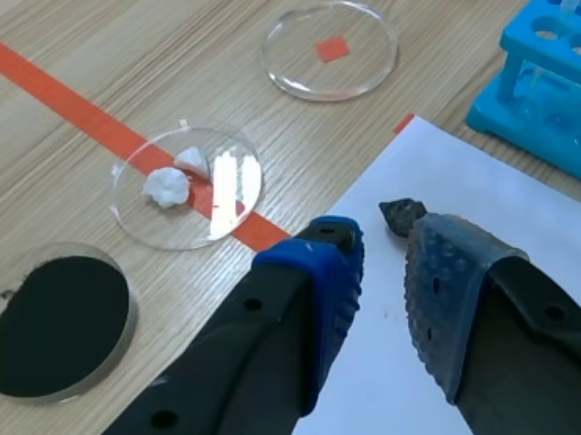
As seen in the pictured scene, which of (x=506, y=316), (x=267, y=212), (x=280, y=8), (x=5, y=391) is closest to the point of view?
(x=506, y=316)

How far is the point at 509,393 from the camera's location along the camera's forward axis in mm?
103

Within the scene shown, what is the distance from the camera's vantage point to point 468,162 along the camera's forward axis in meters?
0.352

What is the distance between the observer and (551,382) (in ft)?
0.297

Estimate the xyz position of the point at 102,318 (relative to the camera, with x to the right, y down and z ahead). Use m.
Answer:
(-0.094, 0.051, 0.311)

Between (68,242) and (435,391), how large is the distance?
0.212m

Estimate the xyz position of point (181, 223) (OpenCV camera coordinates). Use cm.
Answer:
(-6.0, 0.4, 34.6)

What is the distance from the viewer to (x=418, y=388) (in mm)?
285

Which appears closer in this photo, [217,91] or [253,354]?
[253,354]

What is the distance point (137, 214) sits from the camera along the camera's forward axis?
352 millimetres

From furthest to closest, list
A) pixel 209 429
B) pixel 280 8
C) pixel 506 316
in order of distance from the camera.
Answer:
pixel 280 8, pixel 506 316, pixel 209 429

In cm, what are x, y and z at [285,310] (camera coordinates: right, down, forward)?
(-0.1, 1.5, 10.1)

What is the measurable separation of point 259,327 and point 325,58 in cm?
33.5

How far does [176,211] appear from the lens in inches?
13.80

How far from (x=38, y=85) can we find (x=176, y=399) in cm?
38.5

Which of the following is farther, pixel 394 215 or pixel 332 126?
pixel 332 126

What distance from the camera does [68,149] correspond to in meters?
0.384

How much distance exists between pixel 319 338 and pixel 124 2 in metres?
0.403

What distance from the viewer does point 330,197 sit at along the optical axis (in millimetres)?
348

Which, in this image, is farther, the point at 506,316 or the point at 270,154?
the point at 270,154

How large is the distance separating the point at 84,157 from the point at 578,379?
0.343 m

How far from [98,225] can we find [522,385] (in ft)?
0.959

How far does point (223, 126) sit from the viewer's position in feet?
1.255
